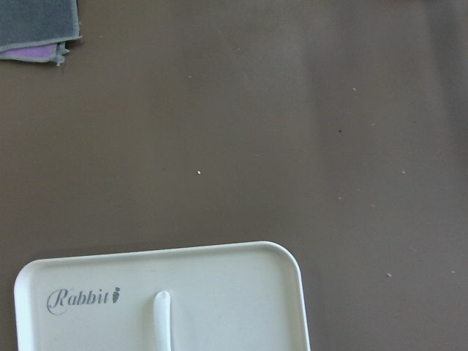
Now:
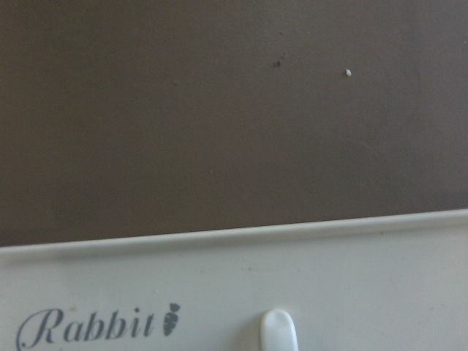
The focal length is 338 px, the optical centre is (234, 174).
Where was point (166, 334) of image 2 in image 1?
[113, 302]
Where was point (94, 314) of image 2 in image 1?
[81, 291]
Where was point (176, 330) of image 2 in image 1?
[118, 300]
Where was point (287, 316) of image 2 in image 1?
[166, 294]
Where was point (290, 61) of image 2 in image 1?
[171, 167]
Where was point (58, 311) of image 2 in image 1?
[65, 290]
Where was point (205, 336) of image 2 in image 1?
[131, 303]
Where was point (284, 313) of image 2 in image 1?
[166, 292]
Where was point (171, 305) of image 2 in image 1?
[116, 288]
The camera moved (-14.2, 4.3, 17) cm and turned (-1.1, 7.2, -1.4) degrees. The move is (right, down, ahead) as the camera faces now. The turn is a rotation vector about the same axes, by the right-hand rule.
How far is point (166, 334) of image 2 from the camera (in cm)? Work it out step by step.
Same point in image 1: (113, 302)
Lens distortion: small
Corrected for the turn = (113, 302) rotated by (1.1, -7.2, 1.4) degrees = (60, 298)
Disparity in x = 60 - 166 = -106 px
Pixels from centre = 60 - 234 = -174 px
Depth = (focal length × move right - pixels from centre × move ahead) / disparity = (338 × (-14.2) - (-174) × 17) / (-106) = (-4799.6 - (-2958)) / (-106) = -1841.6 / (-106) = 17.4 cm
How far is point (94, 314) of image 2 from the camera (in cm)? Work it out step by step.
Same point in image 1: (81, 291)
Lens distortion: small
Corrected for the turn = (81, 291) rotated by (1.1, -7.2, 1.4) degrees = (25, 287)
Disparity in x = 25 - 94 = -69 px
Pixels from centre = 25 - 234 = -209 px
Depth = (focal length × move right - pixels from centre × move ahead) / disparity = (338 × (-14.2) - (-209) × 17) / (-69) = (-4799.6 - (-3553)) / (-69) = -1246.6 / (-69) = 18.1 cm
